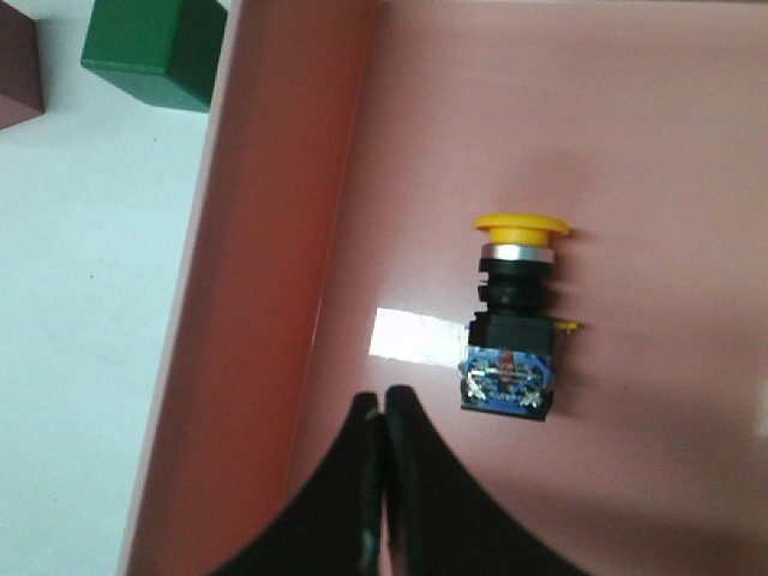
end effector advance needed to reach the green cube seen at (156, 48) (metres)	0.184
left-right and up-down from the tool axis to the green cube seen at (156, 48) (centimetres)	10.4 left and 7.2 up
